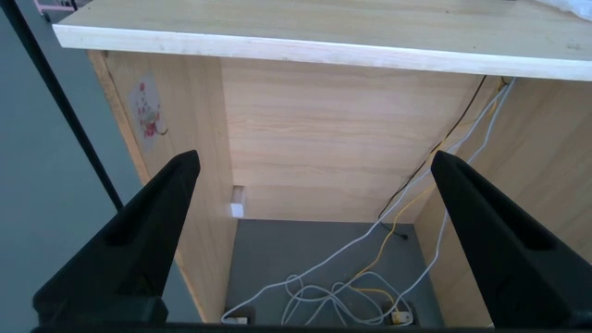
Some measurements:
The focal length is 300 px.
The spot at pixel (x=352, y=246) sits 1.201 m from the camera.
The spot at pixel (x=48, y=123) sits 1.337 m from the camera.
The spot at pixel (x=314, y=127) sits 0.924 m from the camera.
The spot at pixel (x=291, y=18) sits 0.275 m from the camera.
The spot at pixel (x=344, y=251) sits 1.185 m from the camera.
